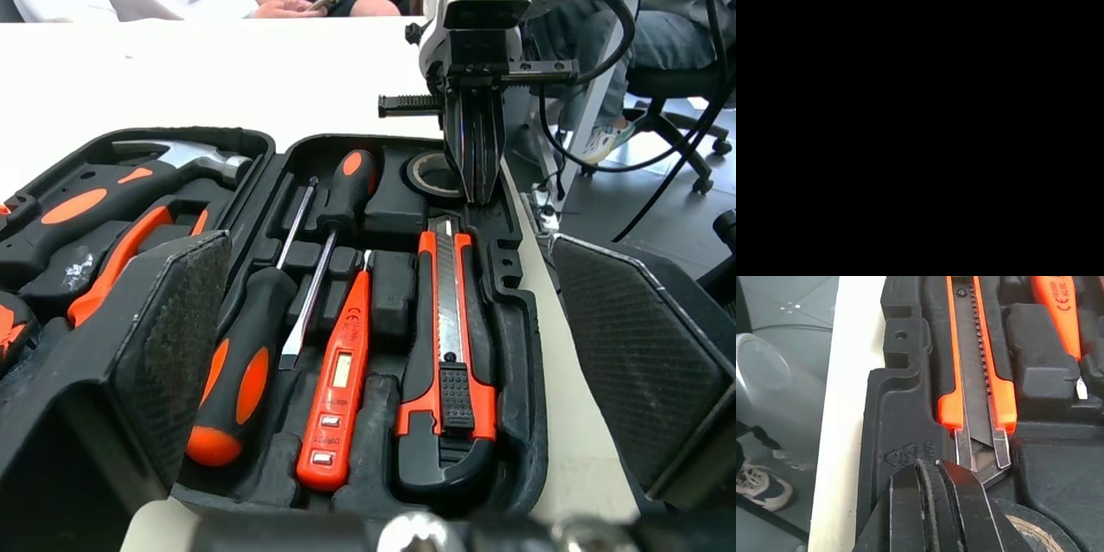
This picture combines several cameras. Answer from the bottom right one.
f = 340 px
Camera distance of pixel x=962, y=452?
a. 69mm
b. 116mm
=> b
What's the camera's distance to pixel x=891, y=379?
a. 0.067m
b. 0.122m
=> b
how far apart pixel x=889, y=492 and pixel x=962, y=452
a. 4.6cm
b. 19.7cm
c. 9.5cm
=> a
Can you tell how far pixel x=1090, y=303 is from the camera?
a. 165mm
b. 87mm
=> a
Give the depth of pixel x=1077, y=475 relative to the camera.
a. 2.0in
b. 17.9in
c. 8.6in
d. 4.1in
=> d
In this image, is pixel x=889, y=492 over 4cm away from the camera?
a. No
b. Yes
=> b
